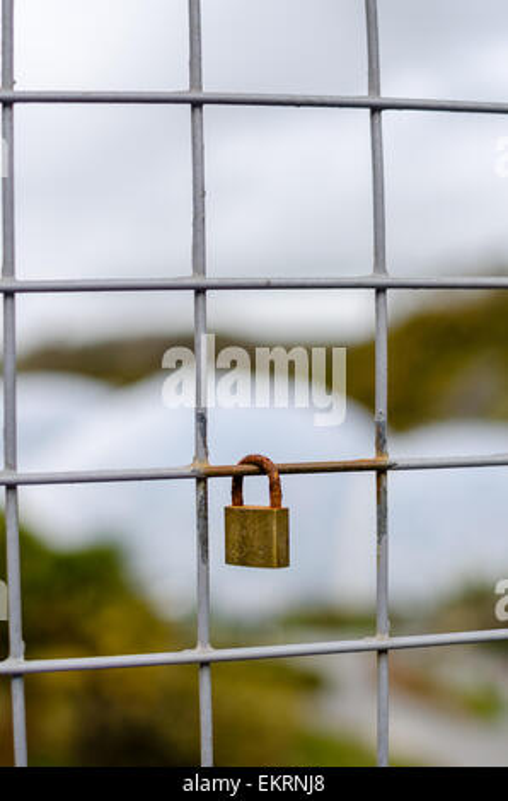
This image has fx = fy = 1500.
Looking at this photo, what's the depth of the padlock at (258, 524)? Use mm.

500 millimeters

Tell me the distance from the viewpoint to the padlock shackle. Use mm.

512 millimeters

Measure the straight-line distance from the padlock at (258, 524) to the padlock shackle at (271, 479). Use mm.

19 millimeters

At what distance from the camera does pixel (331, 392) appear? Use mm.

558 millimeters

